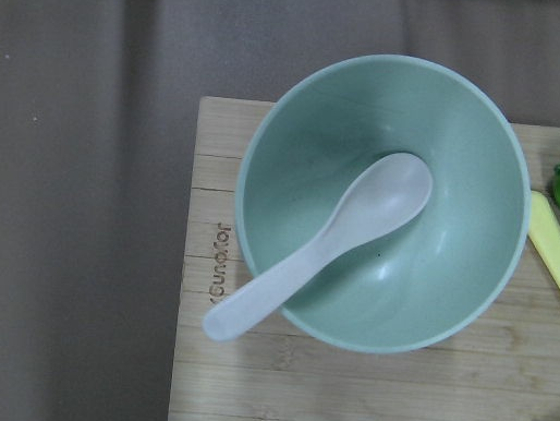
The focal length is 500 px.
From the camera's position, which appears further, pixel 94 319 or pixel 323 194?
pixel 94 319

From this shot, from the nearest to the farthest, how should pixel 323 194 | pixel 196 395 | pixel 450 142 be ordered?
1. pixel 450 142
2. pixel 323 194
3. pixel 196 395

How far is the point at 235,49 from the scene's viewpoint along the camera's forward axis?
35.8cm

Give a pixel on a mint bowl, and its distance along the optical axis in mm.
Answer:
(448,280), 263 mm

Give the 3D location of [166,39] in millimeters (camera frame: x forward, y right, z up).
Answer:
(355, -81, 121)

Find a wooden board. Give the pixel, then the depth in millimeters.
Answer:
(231, 388), 318 millimeters

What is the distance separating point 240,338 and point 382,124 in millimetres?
159

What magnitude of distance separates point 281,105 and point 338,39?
166 mm

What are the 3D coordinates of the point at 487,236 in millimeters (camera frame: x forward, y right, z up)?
(256, 103, -13)

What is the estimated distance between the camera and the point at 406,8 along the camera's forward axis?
37.2cm

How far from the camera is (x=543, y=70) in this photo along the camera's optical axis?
37.3 centimetres

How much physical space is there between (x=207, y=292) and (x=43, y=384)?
0.12 m

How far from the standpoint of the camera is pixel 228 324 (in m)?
0.21

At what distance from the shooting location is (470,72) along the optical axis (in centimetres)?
36.9

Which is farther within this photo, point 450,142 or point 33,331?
point 33,331

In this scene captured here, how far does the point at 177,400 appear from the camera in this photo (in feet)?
1.03

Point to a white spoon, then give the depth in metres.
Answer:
[340, 237], 0.255 metres

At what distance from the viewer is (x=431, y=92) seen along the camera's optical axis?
24.3cm

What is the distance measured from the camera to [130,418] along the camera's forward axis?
0.32 metres

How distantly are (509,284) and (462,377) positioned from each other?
69 mm
